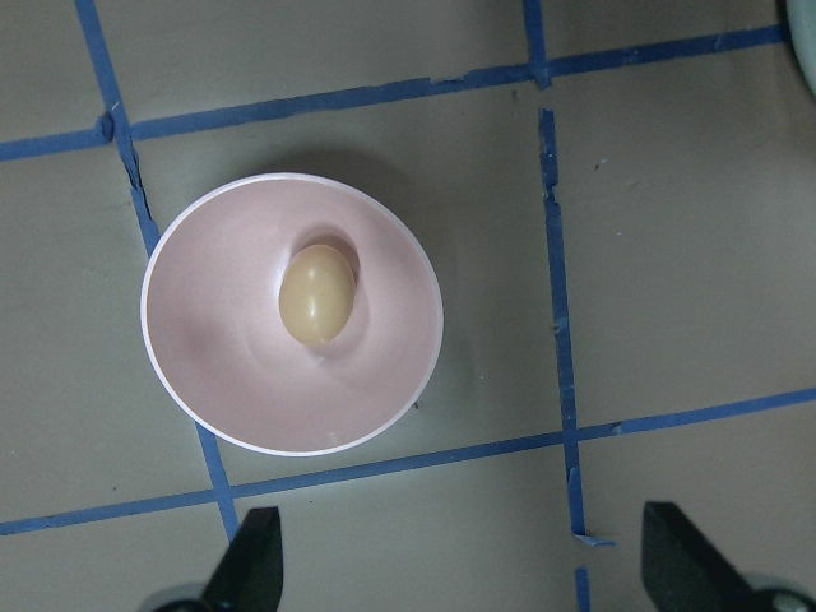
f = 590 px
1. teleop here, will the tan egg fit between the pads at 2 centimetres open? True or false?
False.
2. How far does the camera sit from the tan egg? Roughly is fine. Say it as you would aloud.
Thirty-one centimetres.
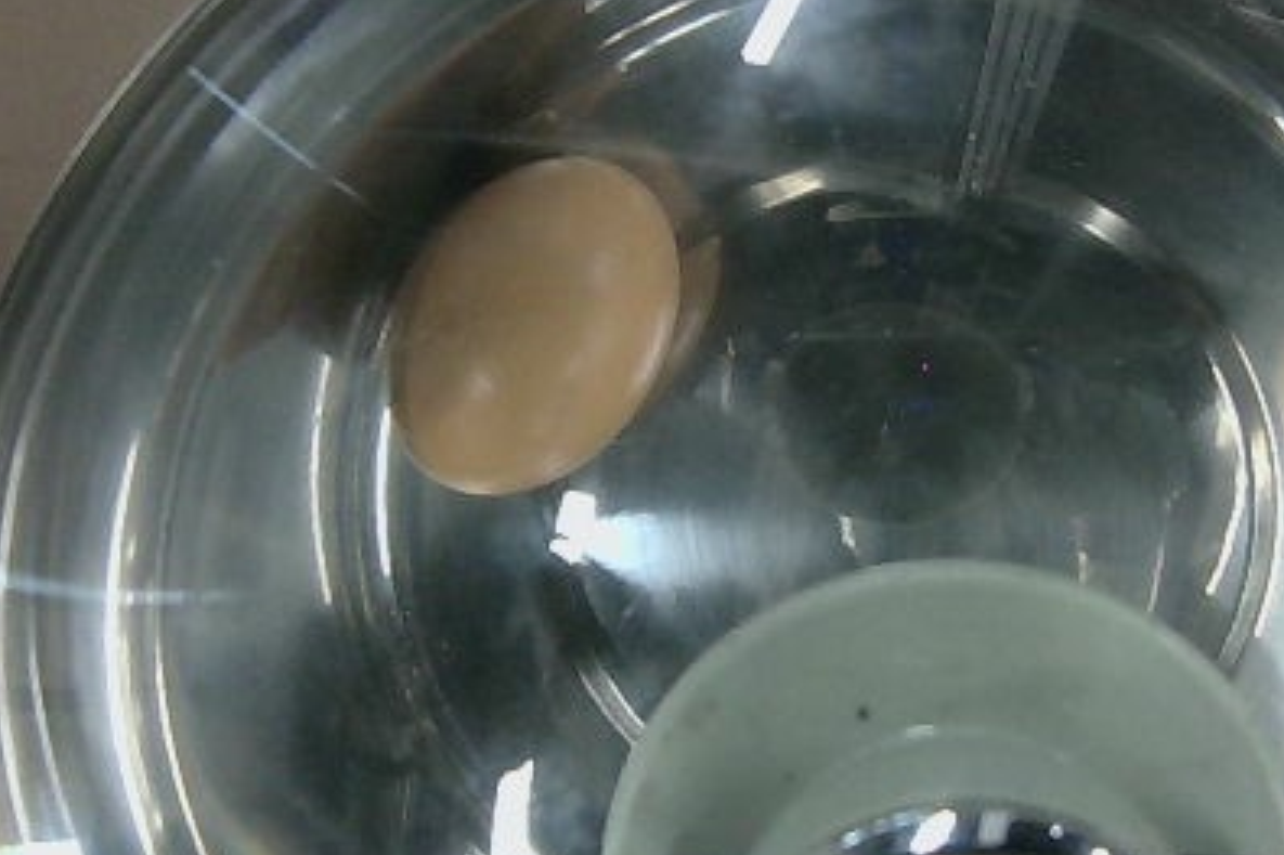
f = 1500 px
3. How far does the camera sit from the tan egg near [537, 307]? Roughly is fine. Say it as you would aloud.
Twenty-three centimetres.
